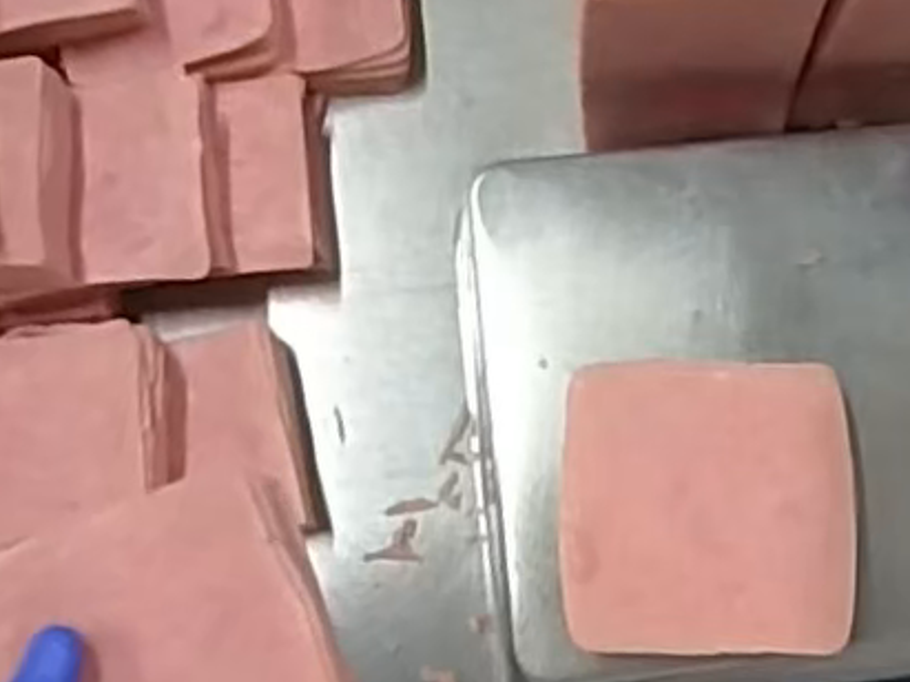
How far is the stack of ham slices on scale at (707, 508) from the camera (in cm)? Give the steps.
Edges: (557, 514), (857, 514)
True size ≈ 10.0 cm
Apparent size = 857 − 557 = 300 px
Focal length ≈ 1330 px
Depth = focal length × true size ÷ apparent size = 1330 × 10.0 ÷ 300 = 44.3 cm
